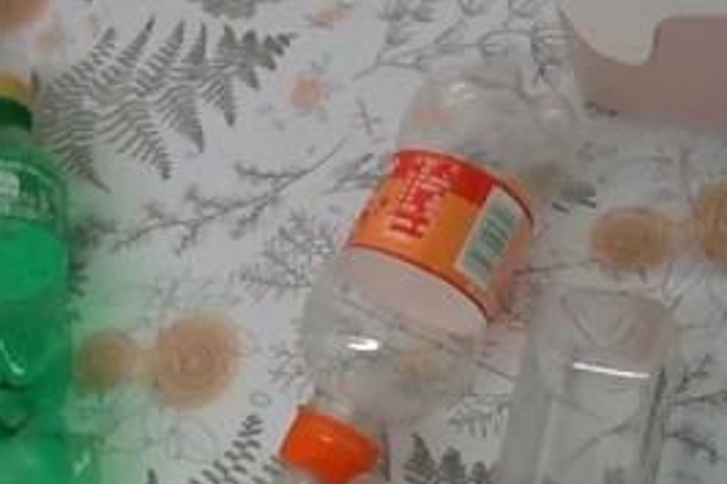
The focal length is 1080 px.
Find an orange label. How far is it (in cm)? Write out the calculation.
Location: (444, 214)
Opposite edges: (378, 187), (520, 262)
Apparent span = sqrt((520 - 378)^2 + (262 - 187)^2) = 161 px
True span: about 5.6 cm
Depth = focal length * true span / apparent span = 1080 * 5.6 / 161 = 37.6 cm
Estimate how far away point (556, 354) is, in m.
0.34
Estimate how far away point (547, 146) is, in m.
0.40
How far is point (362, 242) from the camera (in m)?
0.36
